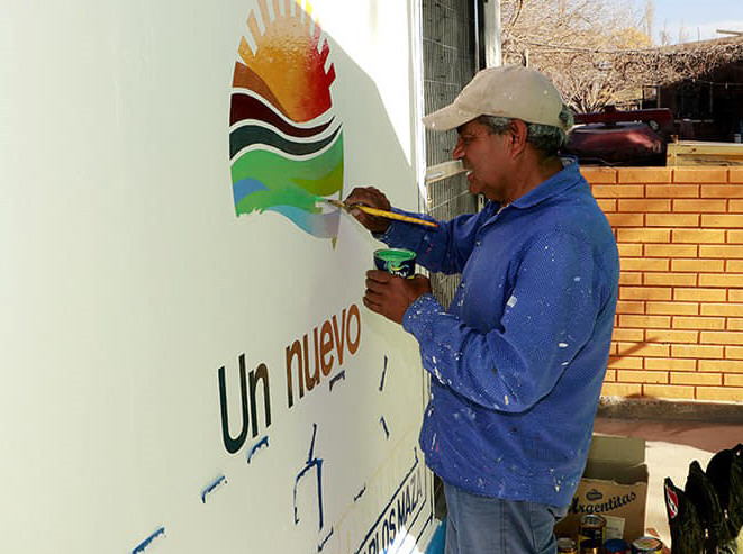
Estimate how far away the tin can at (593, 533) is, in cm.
334.0
